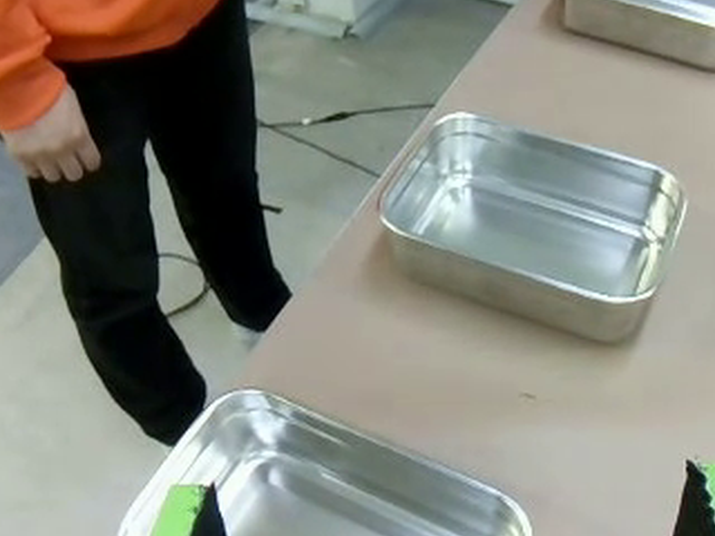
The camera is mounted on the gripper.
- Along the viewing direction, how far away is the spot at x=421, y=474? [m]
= 0.406
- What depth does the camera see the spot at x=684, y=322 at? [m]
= 0.501
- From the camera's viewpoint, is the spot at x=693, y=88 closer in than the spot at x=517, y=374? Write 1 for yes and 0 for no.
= 0
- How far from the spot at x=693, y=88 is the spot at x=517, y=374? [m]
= 0.349
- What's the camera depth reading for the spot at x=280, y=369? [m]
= 0.500
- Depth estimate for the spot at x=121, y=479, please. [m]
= 1.406
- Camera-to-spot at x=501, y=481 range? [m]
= 0.441
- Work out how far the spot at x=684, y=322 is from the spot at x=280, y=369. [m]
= 0.264
